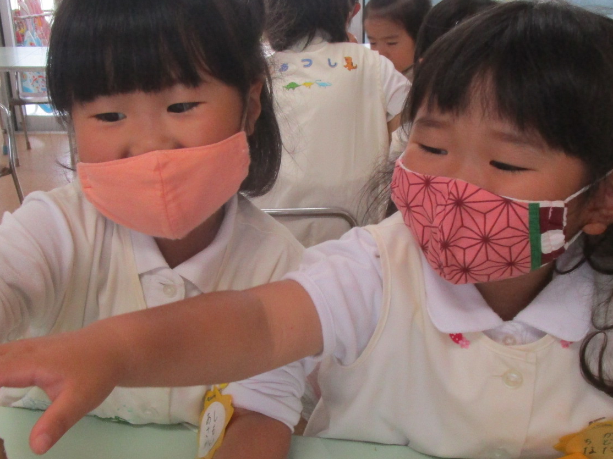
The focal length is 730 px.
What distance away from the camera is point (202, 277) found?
3.58 ft

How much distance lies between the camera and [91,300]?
111 cm

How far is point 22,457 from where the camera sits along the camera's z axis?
91cm

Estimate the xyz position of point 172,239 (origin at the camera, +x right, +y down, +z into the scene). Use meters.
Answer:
(-0.20, 0.02, 1.07)

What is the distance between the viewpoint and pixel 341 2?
7.65 ft

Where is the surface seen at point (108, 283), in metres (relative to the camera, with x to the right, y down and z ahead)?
(-0.30, 0.08, 1.10)

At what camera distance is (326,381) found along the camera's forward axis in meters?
1.03

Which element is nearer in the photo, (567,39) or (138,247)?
(567,39)

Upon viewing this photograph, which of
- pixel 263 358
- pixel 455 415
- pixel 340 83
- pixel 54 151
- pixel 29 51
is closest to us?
pixel 263 358

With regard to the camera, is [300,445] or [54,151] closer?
[300,445]

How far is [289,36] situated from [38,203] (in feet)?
4.62

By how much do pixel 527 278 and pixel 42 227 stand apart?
708 millimetres

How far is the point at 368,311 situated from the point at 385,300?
0.03 m

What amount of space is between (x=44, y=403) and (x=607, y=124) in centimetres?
89

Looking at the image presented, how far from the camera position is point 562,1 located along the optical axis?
949 mm

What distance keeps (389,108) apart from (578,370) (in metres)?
1.44

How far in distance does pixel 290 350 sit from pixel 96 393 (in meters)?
0.29

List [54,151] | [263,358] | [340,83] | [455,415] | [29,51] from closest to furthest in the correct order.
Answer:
[263,358] < [455,415] < [340,83] < [29,51] < [54,151]

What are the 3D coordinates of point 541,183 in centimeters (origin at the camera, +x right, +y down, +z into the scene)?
(29, -6, 90)

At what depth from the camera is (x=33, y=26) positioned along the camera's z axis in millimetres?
5773

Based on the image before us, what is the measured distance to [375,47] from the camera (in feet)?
9.62

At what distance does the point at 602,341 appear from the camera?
0.94 metres

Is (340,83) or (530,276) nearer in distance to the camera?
(530,276)
